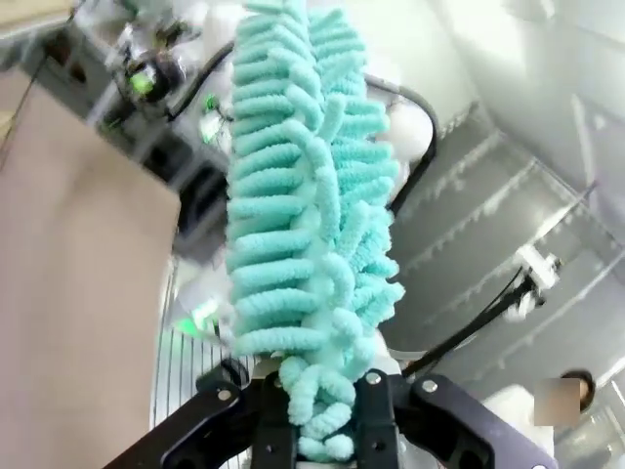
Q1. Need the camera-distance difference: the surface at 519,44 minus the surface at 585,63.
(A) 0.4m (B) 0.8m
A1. A

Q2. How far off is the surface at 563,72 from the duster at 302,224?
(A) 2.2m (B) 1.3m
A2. A

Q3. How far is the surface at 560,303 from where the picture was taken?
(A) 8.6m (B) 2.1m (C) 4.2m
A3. B

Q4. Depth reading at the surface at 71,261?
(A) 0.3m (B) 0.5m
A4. B

